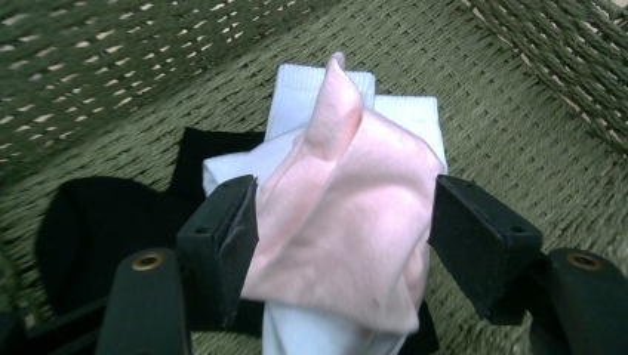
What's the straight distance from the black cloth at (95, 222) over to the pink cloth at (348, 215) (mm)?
A string stretched from the black cloth at (95, 222) to the pink cloth at (348, 215) would measure 142mm.
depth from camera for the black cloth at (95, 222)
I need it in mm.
The distance between the lens and the black cloth at (95, 222) is 178mm.
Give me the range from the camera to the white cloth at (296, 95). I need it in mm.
The distance between the lens and the white cloth at (296, 95) is 224mm.
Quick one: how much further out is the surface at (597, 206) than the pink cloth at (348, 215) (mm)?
In this image, the surface at (597, 206) is behind the pink cloth at (348, 215) by roughly 89mm.
